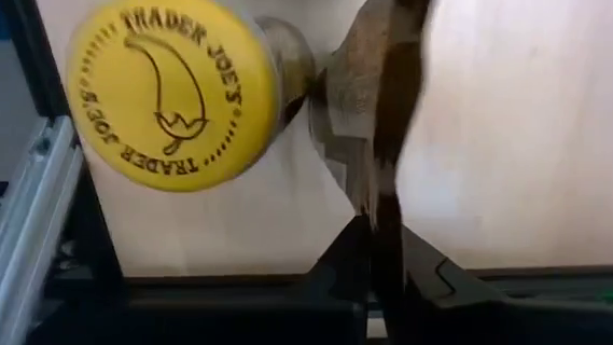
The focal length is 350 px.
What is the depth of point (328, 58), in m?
0.178
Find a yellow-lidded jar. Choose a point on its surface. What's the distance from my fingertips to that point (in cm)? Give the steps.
Where the fingertips would meet: pixel (371, 227), depth ~ 10.9 cm
Yellow-lidded jar: pixel (177, 99), depth ~ 8.1 cm
Forward = object depth - fingertip depth = 8.1 - 10.9 = -2.8 cm
Right of the fingertips ~ -4.8 cm
Down from the fingertips ~ -3.4 cm
Total distance = sqrt(forward**2 + right**2 + down**2) = sqrt((-2.8)**2 + (-4.8)**2 + (-3.4)**2) = 6.5 cm
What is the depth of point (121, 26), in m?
0.078
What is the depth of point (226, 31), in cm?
7.8
